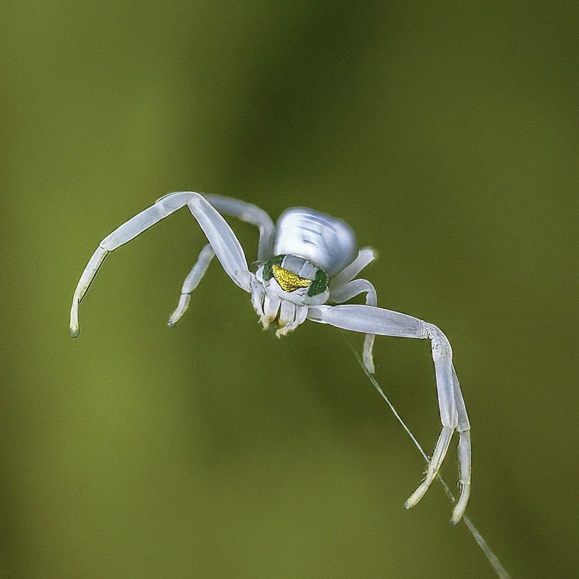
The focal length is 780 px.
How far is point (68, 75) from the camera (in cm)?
3.8
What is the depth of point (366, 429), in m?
0.038
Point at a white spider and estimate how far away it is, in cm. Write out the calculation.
Position in the image: (305, 293)
Opposite edges: (160, 200), (463, 403)
Span in the image = sqrt((463 - 160)^2 + (403 - 200)^2) = 365 px
Real span ≈ 1.4 cm
Distance from the camera = focal length * real span / span in the image = 780 * 1.4 / 365 = 3.0 cm
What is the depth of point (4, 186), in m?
0.039
